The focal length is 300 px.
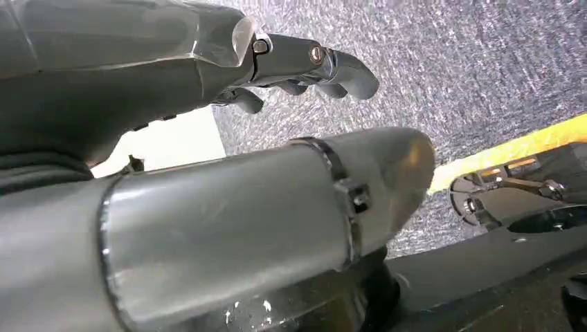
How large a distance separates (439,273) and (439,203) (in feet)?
1.697

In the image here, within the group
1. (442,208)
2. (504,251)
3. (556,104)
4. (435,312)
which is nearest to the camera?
(435,312)

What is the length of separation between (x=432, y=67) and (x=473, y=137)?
0.504ft

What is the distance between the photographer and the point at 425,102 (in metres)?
0.590

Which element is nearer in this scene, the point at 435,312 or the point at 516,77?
the point at 435,312

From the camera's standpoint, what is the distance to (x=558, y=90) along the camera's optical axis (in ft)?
1.442

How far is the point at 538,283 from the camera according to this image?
11.3 cm

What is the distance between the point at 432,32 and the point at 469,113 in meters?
0.166

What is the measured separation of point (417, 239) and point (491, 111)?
310 millimetres

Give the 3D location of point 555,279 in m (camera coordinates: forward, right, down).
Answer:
(0.116, 0.100, 0.042)

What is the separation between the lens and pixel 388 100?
649mm

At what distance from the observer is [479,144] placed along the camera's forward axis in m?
0.531

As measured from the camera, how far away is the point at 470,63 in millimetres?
517

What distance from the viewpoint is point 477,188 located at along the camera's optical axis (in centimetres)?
51.4

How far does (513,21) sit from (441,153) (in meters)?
0.240

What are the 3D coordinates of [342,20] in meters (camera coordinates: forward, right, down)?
(0.690, 0.097, -0.351)

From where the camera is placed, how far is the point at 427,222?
63.9 centimetres

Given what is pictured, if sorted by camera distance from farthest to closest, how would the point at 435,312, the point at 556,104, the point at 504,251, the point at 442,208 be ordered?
the point at 442,208 > the point at 556,104 > the point at 504,251 > the point at 435,312

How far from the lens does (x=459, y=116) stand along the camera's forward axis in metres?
0.547

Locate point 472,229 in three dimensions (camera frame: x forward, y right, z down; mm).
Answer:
(572, 331, 114)

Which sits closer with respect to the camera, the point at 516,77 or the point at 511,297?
the point at 511,297

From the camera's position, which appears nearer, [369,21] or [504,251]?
[504,251]
